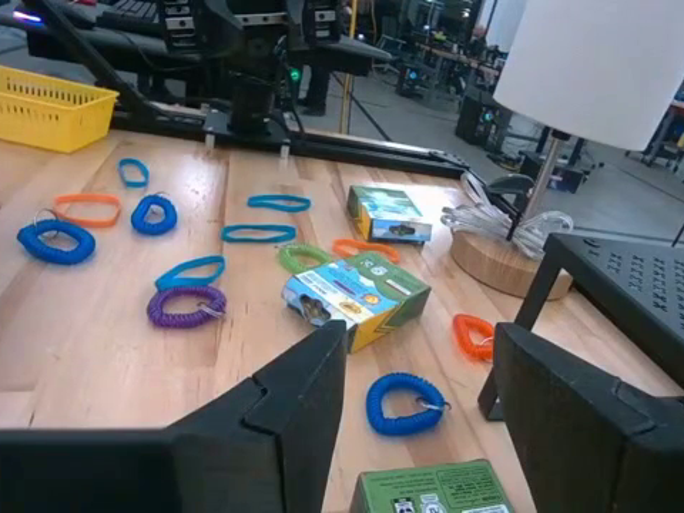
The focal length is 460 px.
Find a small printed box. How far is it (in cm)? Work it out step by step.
Position in the image: (384, 213)
Endpoints: (349, 213), (421, 213)
Apparent span = 421 - 349 = 72 px
True span ~ 8.4 cm
Distance = focal length * true span / apparent span = 460 * 8.4 / 72 = 53.7 cm
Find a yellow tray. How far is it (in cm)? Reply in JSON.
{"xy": [0, 101], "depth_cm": 49.0}
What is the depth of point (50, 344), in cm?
28.0
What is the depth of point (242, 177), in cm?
58.9
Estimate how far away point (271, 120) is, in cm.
72.0
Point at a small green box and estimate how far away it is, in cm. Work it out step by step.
Position in the image: (443, 489)
Endpoints: (356, 485), (499, 485)
Apparent span = 499 - 356 = 143 px
True span ~ 7.3 cm
Distance = focal length * true span / apparent span = 460 * 7.3 / 143 = 23.5 cm
